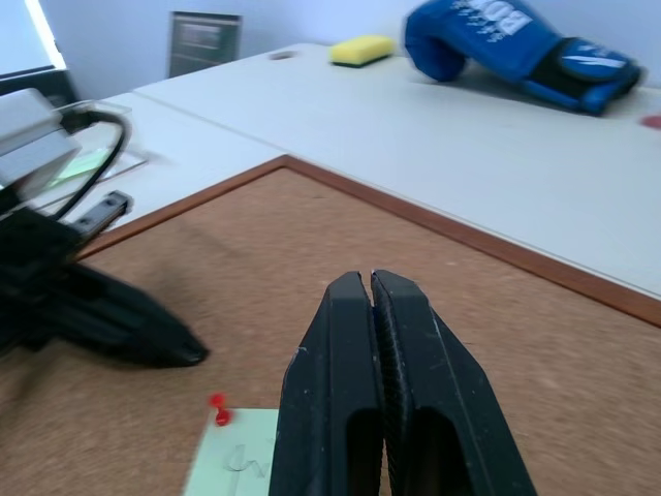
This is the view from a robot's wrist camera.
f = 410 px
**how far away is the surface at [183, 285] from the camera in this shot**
244 millimetres.

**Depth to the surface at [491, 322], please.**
200 millimetres.

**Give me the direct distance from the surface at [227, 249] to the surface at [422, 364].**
222 millimetres.

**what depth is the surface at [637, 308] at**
198 millimetres.

